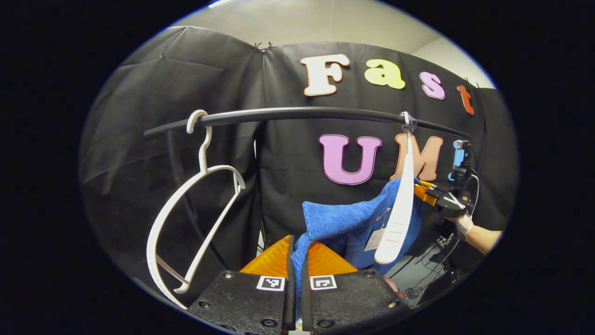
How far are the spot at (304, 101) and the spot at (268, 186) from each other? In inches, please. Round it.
Approximately 23 inches
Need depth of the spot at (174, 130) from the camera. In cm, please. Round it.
Approximately 15 centimetres
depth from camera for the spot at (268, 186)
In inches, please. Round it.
Approximately 34 inches
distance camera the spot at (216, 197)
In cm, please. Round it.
Approximately 55 centimetres
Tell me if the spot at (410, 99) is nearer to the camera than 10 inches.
No
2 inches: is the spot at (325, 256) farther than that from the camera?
Yes
